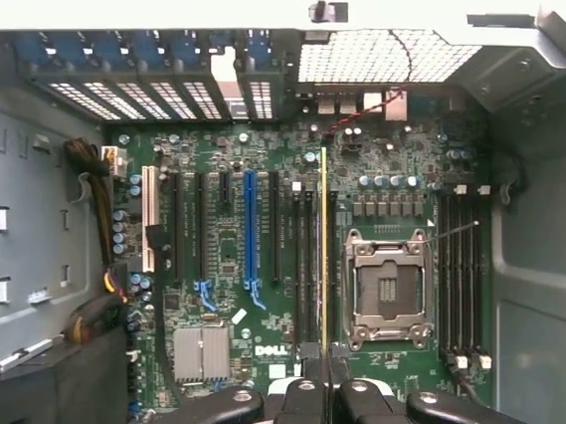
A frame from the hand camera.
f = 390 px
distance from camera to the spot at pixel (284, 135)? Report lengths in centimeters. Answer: Looks like 33.8 cm.
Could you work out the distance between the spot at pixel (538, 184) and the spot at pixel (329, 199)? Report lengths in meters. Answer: Roughly 0.158 m.
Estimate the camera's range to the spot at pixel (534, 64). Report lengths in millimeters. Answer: Around 221 mm.
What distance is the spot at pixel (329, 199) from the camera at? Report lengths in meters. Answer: I'd estimate 0.334 m.
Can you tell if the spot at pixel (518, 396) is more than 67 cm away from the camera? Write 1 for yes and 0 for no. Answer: 0
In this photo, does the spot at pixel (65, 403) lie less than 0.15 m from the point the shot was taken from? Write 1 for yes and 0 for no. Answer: 0
